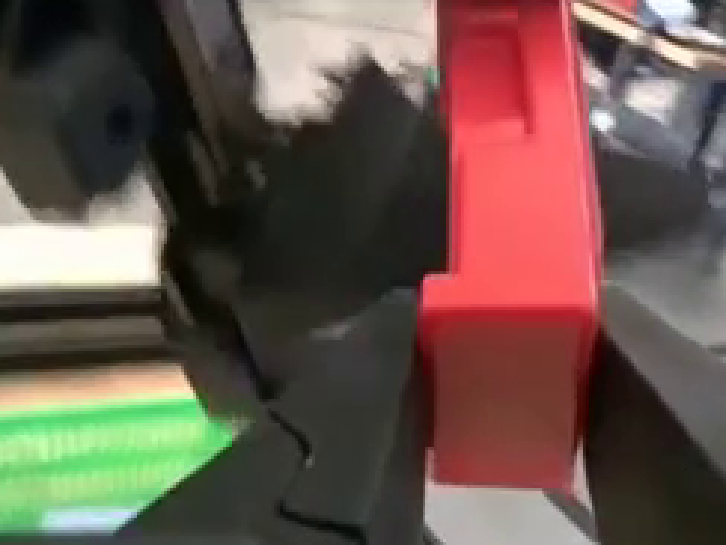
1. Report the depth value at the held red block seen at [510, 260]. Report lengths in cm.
8.8
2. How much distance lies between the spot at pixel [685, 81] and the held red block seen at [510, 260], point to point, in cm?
344.3
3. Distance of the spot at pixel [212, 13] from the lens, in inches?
6.1
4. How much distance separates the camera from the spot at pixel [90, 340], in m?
0.639
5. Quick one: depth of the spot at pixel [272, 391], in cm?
17.9
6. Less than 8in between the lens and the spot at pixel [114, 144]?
yes
